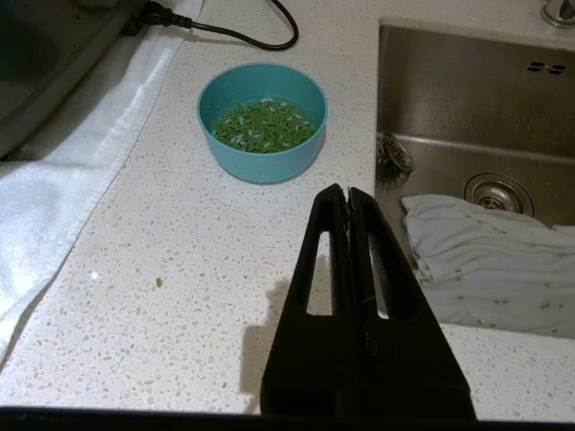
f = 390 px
Is the surface at (45,305) nearer than 50 centimeters to the camera or not?
yes
Is the surface at (424,158) nearer than 80 centimeters to the camera or not?
yes
Is the surface at (433,29) nearer than 20 centimeters to the camera or not?
no
Is the bowl near (262,119) nearer than 80 centimeters to the camera or not?
yes
Is the surface at (547,394) nearer than 12 centimeters to the camera or not?
no
Is the surface at (200,352) nearer than 14 centimeters to the camera or not?
no
Could you estimate how far the surface at (274,85) is from the camera? (Unit: centimetres) Reply in plain English.
The distance between the camera and the surface at (274,85) comes out to 35.1 centimeters.
I need to know: is the surface at (84,247) over 20 centimeters from the camera?
yes
